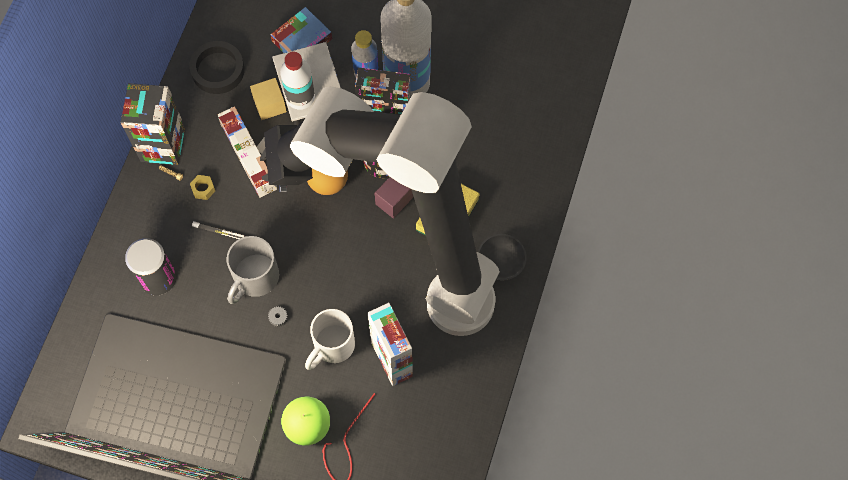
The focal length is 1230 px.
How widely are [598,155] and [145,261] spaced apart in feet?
4.700

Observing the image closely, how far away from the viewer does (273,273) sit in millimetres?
2144

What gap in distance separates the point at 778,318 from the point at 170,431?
159.0cm

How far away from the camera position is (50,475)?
285.8 centimetres

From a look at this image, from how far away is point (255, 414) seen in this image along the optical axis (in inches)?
82.74

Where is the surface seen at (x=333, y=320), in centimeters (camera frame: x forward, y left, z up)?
(213.9, 15.7, -14.0)

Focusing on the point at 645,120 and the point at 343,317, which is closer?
the point at 343,317

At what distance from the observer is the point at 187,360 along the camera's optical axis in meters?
2.134

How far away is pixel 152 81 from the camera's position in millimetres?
2842

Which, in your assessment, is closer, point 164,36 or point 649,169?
point 164,36

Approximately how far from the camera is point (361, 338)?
2162mm

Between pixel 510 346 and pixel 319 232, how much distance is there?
1.319 feet

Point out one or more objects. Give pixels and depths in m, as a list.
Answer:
- mug (251,268): 2.202 m

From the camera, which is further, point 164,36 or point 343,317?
point 164,36

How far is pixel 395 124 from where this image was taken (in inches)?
64.53

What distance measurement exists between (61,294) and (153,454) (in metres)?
0.738

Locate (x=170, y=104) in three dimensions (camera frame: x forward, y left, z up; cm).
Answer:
(217.3, 44.7, 23.9)

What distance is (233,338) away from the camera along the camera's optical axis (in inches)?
85.06
